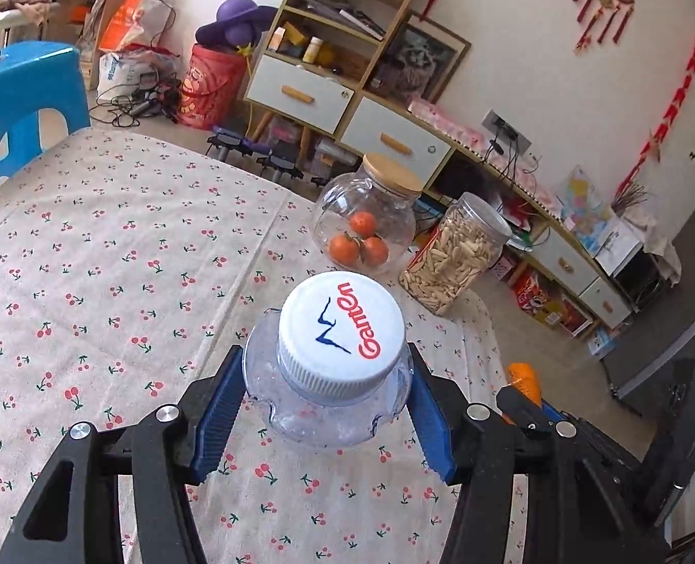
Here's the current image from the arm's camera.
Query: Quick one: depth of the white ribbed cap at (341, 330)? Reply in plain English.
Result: Approximately 8.6 centimeters.
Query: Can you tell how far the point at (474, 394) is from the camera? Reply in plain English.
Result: 36.2 centimeters, roughly.
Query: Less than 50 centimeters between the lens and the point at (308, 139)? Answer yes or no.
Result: no
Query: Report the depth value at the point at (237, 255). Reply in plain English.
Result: Somewhere near 32.6 centimeters.
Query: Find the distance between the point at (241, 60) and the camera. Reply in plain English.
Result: Close to 95.2 centimeters.
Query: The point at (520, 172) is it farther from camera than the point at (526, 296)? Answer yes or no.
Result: no
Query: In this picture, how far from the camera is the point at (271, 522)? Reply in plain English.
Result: Depth: 17.6 centimeters.
